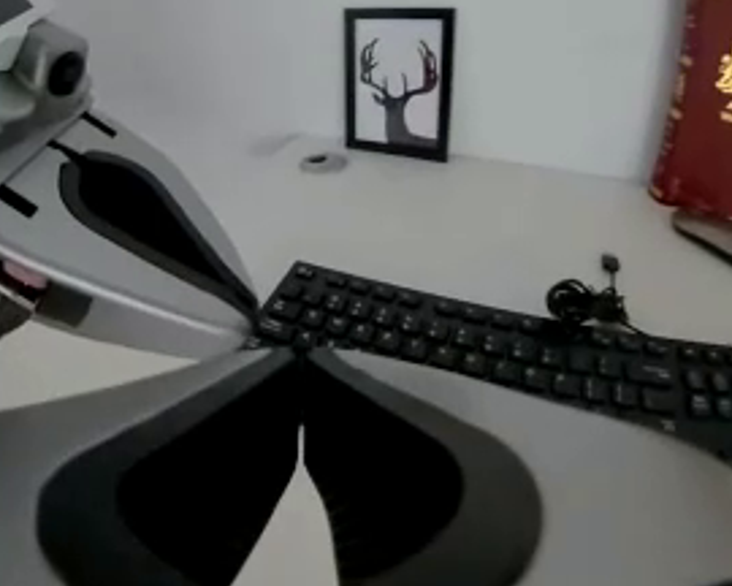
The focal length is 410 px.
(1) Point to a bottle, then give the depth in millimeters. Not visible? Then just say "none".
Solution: none
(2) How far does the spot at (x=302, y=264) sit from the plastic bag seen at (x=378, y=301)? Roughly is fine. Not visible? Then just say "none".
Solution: none
